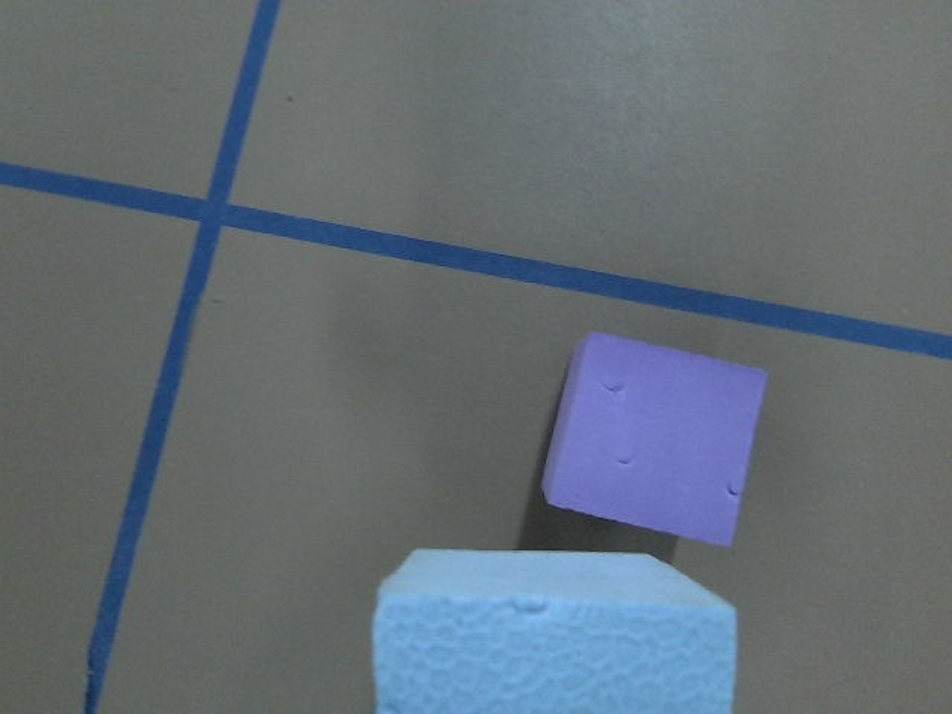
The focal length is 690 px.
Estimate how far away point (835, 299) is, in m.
0.28
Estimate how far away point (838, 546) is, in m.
0.27
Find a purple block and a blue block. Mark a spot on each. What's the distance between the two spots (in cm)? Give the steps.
Purple block: at (652, 439), depth ≈ 21.3 cm
Blue block: at (481, 631), depth ≈ 10.1 cm
Difference in the image plane ≈ 5.6 cm
Depth difference = 21.3 − 10.1 = 11.2 cm
Straight-line distance = √(difference in the image plane² + depth difference²) = √(5.6² + 11.2²) = 12.5 cm
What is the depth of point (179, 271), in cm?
29.6
